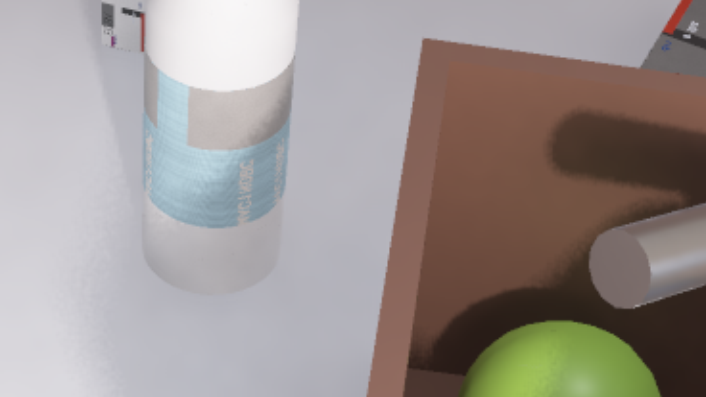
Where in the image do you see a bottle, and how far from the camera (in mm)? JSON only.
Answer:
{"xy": [219, 56], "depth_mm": 832}

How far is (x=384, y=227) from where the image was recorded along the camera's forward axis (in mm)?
961

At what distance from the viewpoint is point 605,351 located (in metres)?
0.804

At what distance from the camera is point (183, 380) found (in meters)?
0.887

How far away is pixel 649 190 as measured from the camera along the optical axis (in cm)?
81.3

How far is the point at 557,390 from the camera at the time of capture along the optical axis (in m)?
0.790

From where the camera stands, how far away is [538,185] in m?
0.818

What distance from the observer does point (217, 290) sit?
0.922 m
